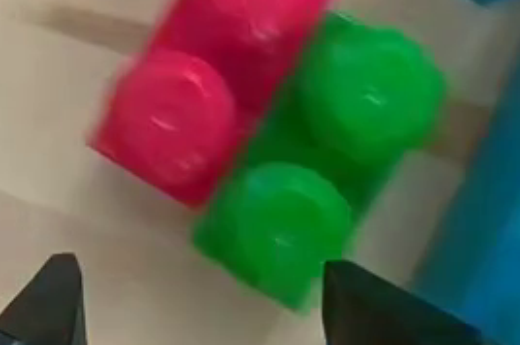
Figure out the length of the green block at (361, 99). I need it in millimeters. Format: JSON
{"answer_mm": 58}
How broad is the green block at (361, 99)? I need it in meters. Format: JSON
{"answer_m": 0.027}
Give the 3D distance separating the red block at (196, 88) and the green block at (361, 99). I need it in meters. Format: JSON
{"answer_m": 0.032}
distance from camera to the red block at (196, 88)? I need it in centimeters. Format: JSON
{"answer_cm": 12.7}
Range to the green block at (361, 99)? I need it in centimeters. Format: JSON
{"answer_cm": 12.0}
